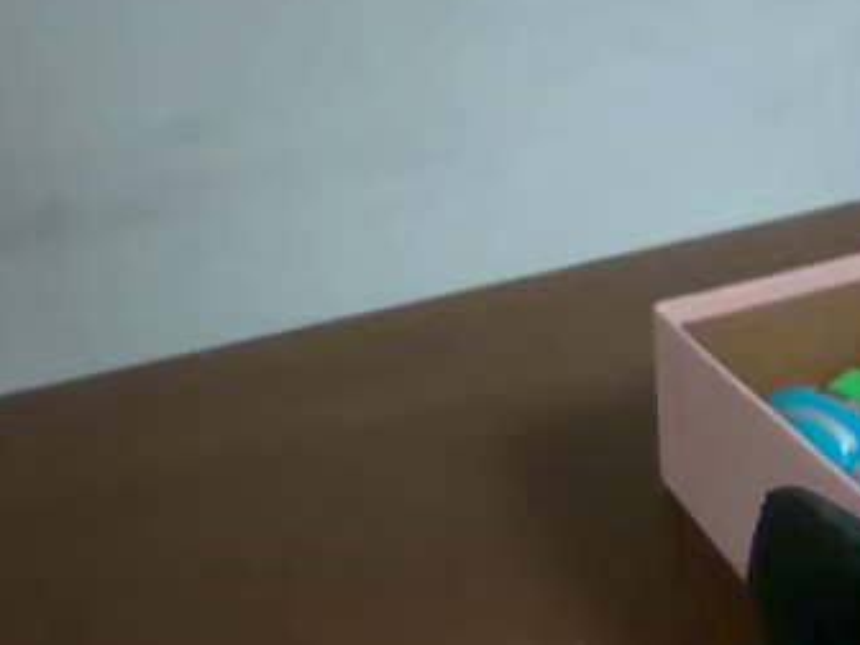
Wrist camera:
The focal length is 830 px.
the blue ball at (843,431) depth along approach from the fingertips - 185 millimeters
the blue ball at (843,431) L/R of the jaws - right
